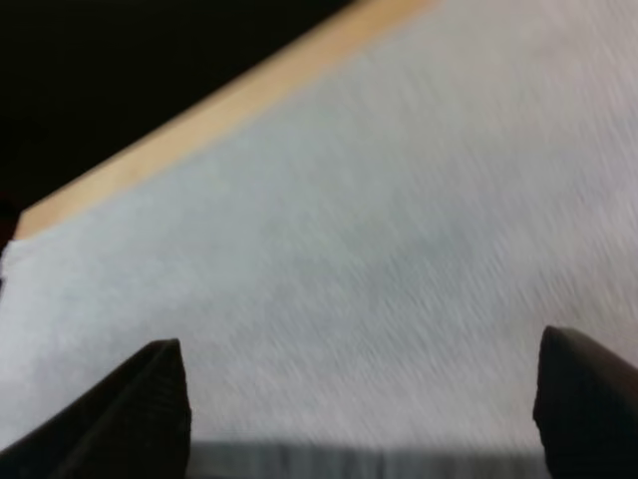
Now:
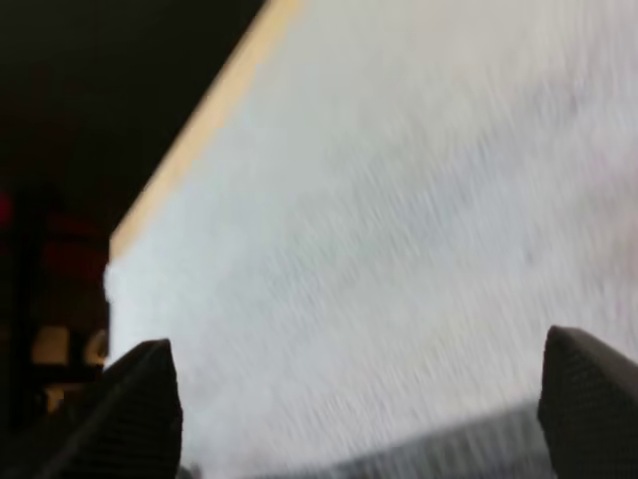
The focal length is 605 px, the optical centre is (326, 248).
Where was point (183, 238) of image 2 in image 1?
[122, 243]
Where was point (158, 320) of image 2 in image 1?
[59, 322]
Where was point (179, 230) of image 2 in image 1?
[119, 232]
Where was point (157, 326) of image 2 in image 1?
[56, 328]
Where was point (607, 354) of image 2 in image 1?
on the gripper
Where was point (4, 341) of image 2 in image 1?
out of view
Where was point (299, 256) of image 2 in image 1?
[272, 313]
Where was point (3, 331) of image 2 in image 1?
out of view
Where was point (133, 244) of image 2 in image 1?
[50, 227]
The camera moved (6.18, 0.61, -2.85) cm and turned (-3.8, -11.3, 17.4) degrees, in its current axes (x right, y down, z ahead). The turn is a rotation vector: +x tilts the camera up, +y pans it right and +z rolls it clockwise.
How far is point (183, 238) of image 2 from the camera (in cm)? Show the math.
In image 1: (122, 243)
Lens distortion: small
With the camera's turn undone = (122, 243) rotated by (3.8, 11.3, -17.4) degrees = (248, 245)
Shift in x = 248 − 183 = 65 px
Pixels from centre = 248 − 326 = -78 px
Depth = (focal length × move right − pixels from centre × move ahead) / shift = (605 × 6.18 − (-78) × (-2.85)) / 65 = (3738.9 − 222.3) / 65 = 3516.6 / 65 = 54.1 cm
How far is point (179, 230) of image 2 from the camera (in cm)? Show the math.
In image 1: (119, 232)
Lens distortion: small
With the camera's turn undone = (119, 232) rotated by (3.8, 11.3, -17.4) degrees = (242, 236)
Shift in x = 242 − 179 = 63 px
Pixels from centre = 242 − 326 = -84 px
Depth = (focal length × move right − pixels from centre × move ahead) / shift = (605 × 6.18 − (-84) × (-2.85)) / 63 = (3738.9 − 239.4) / 63 = 3499.5 / 63 = 55.5 cm
